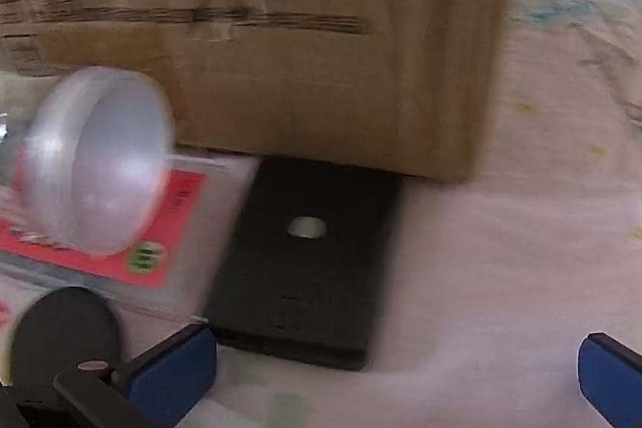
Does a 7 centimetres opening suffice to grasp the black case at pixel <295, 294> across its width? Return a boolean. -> True
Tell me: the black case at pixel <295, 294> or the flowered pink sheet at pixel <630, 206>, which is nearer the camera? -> black case
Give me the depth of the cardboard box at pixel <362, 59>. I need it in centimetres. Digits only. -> 15.1
